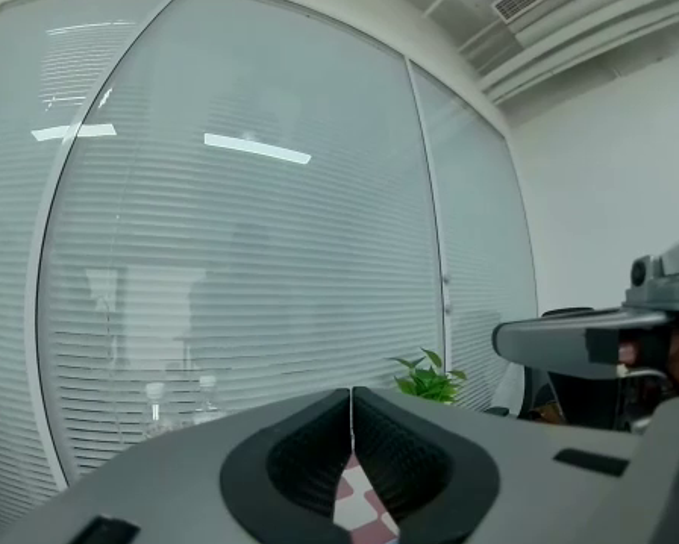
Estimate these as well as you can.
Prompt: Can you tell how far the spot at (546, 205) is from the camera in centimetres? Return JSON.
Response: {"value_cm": 128.5}

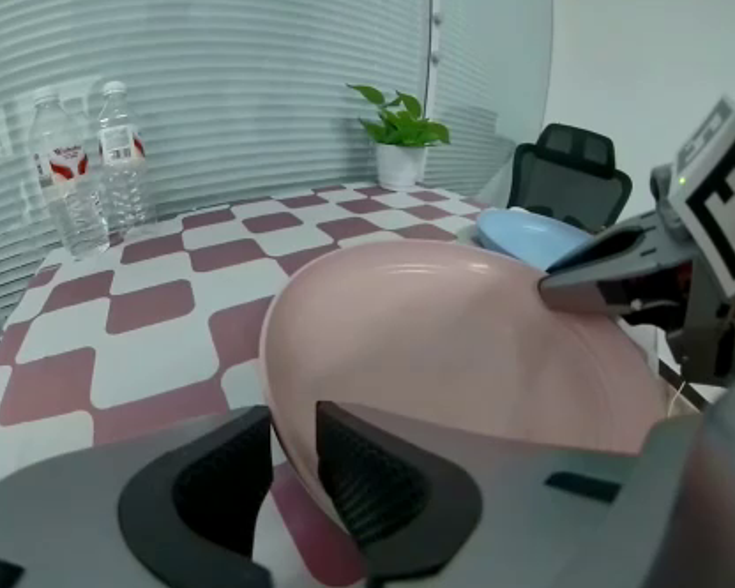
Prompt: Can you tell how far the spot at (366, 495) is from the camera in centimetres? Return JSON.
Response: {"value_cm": 7.6}

